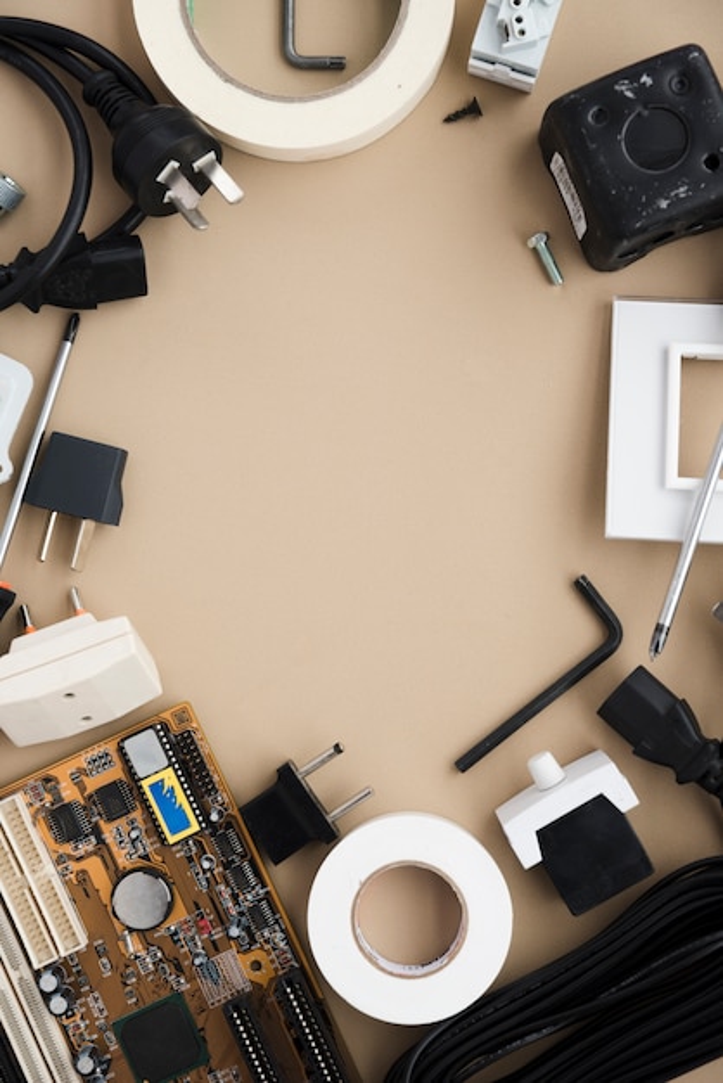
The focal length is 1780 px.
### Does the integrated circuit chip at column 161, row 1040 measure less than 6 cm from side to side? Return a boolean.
true

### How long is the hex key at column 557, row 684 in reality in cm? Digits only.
7.0

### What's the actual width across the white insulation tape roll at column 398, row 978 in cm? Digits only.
6.5

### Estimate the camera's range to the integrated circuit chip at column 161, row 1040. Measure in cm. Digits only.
56.3

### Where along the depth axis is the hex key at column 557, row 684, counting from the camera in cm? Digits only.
57.9

